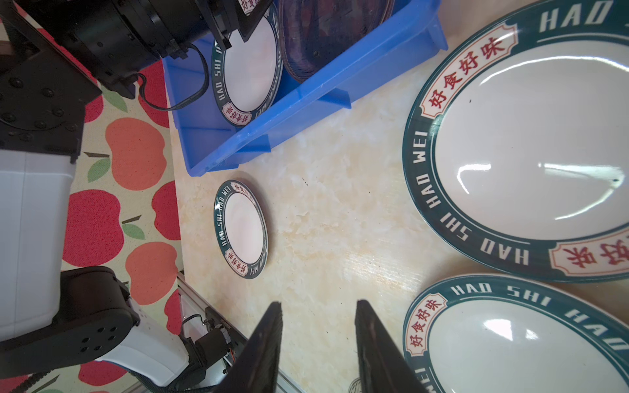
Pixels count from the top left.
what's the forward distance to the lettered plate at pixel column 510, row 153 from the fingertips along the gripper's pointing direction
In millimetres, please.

103

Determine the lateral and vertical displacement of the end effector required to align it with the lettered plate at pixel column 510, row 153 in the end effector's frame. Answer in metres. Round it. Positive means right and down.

0.15, -0.03

